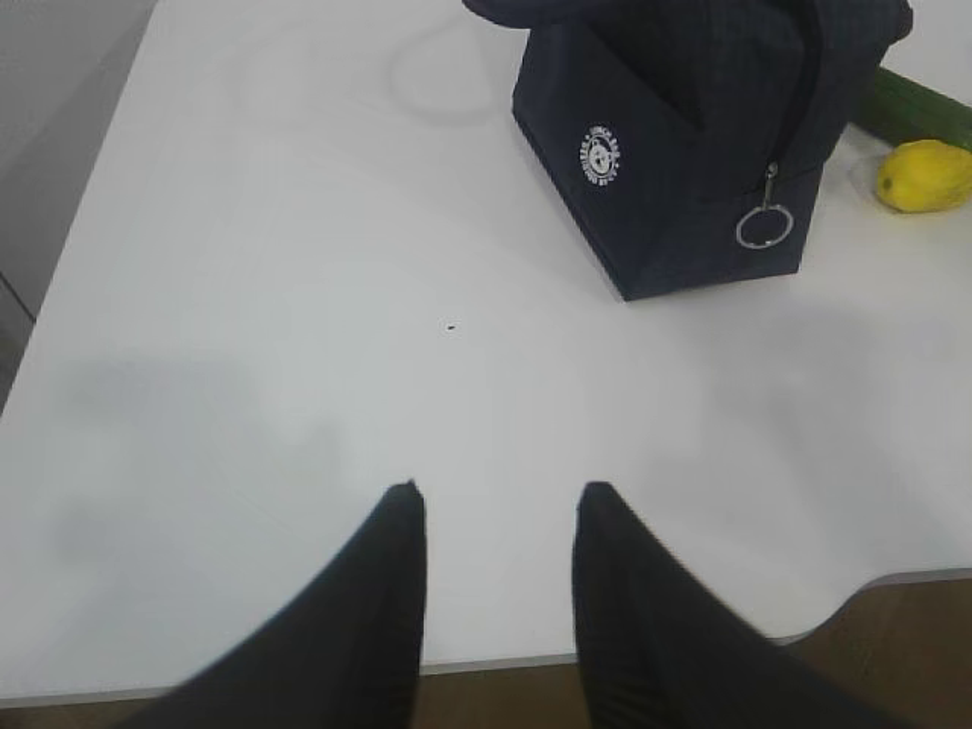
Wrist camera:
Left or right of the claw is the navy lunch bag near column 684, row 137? right
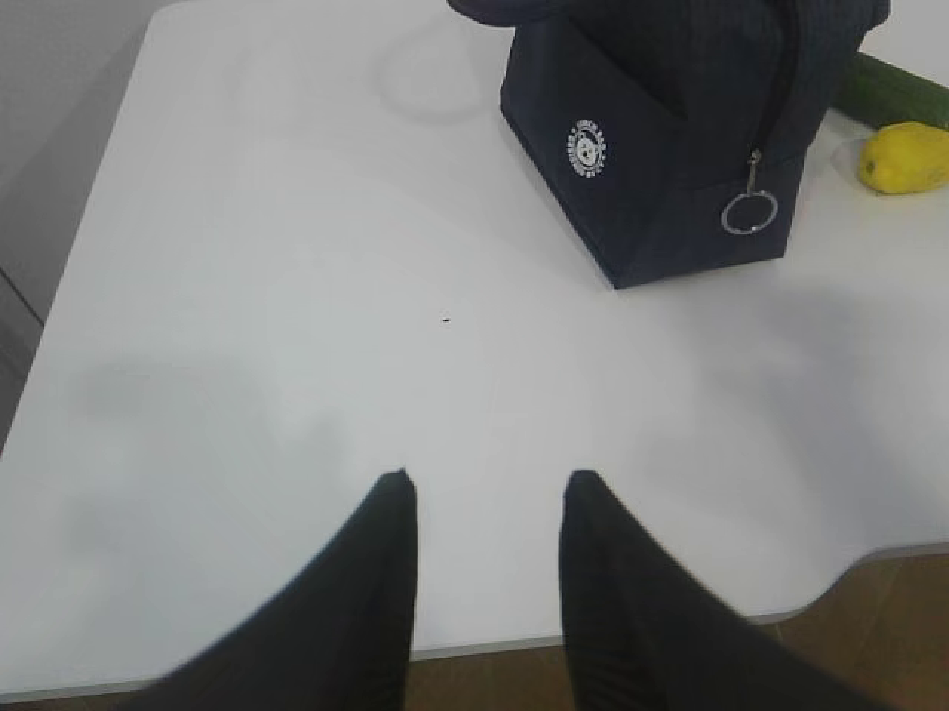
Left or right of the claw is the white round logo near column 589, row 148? right
